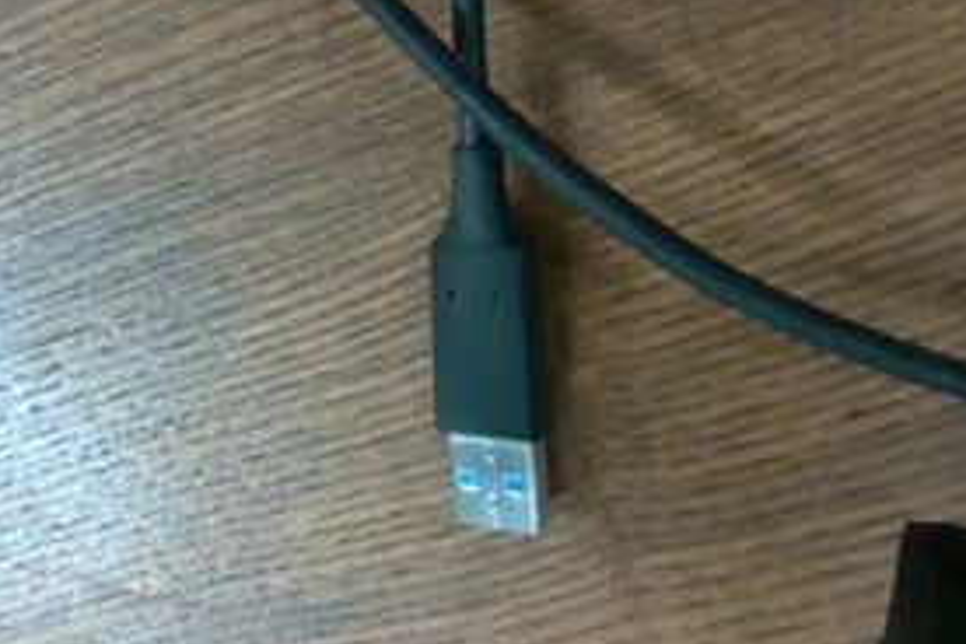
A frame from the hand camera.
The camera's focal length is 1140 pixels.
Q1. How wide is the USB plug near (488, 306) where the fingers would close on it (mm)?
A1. 13mm

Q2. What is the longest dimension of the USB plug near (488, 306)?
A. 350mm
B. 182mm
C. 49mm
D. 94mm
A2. C

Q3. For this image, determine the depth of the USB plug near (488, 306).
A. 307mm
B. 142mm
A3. B

